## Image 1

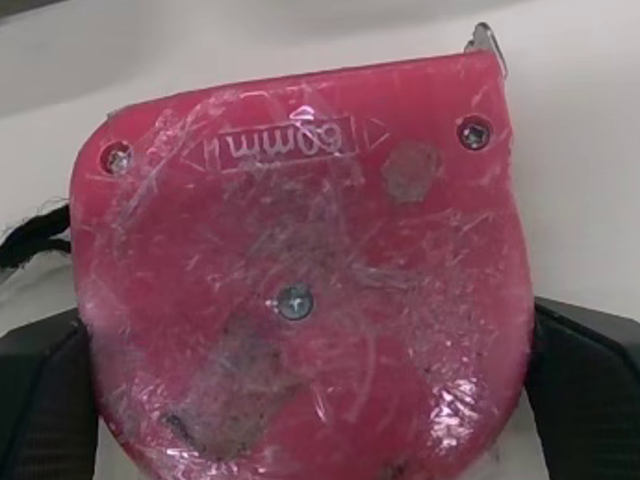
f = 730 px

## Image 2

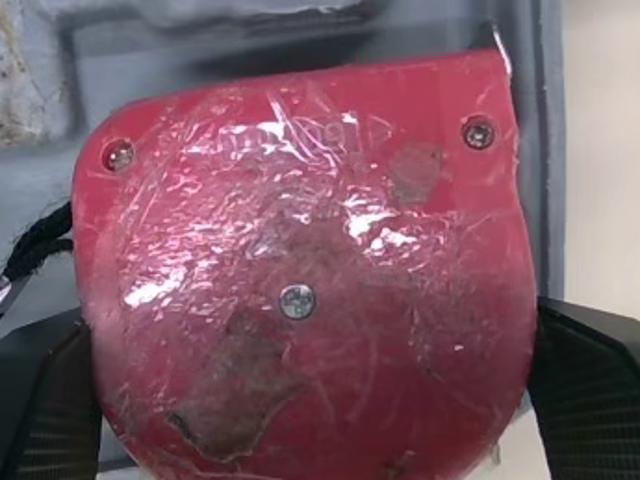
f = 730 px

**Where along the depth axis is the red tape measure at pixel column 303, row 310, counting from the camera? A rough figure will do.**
about 9 centimeters

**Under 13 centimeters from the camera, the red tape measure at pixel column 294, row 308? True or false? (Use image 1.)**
true

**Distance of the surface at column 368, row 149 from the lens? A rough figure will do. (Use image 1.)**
about 9 centimeters

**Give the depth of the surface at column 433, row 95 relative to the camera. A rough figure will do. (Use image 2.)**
about 9 centimeters

